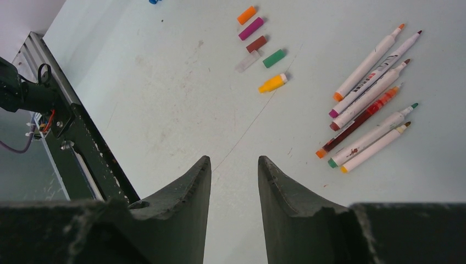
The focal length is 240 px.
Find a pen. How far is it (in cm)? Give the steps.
Location: (387, 42)
Edge pixels: (335, 99), (403, 24)
Size in pixels = sqrt((403 - 335)^2 + (99 - 24)^2) = 101 px
Physical size: about 11.4 cm
Depth = focal length * physical size / size in pixels = 240 * 11.4 / 101 = 27.1 cm
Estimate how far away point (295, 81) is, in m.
0.32
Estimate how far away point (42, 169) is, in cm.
54.6
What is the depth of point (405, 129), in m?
0.26
